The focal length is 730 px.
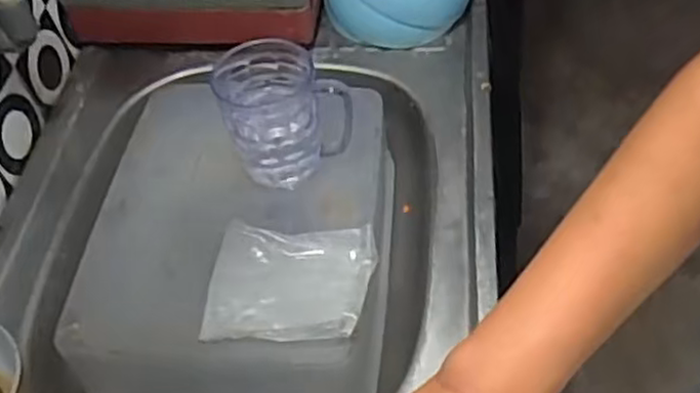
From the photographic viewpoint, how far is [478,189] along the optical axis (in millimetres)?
742

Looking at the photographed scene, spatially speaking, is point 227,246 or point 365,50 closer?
point 227,246

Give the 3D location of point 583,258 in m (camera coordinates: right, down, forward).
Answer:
(0.119, 0.032, 0.367)

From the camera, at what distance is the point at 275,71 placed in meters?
0.746

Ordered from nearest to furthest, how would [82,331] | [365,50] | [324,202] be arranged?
[82,331] → [324,202] → [365,50]

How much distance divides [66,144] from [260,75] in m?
0.232

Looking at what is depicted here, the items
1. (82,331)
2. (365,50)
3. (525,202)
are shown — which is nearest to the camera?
(82,331)

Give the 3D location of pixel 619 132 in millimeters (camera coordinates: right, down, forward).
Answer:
(755, -179, 2005)

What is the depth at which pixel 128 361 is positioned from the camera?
2.108 ft

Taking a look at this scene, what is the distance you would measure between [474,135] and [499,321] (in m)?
0.443

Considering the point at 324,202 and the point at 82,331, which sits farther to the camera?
the point at 324,202

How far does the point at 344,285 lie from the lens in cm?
62.7

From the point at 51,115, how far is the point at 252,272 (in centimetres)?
36.3

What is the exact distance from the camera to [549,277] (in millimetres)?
372

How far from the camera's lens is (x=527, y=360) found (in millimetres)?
357

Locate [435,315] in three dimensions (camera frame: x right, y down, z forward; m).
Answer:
(0.079, 0.109, 0.670)

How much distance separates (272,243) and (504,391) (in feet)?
1.163

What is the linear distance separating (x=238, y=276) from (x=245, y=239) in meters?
0.037

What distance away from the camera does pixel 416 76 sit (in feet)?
2.856

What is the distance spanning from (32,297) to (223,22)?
1.226 feet

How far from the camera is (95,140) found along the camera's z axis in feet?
2.718

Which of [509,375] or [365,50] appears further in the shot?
[365,50]

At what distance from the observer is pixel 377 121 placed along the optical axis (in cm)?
79.1
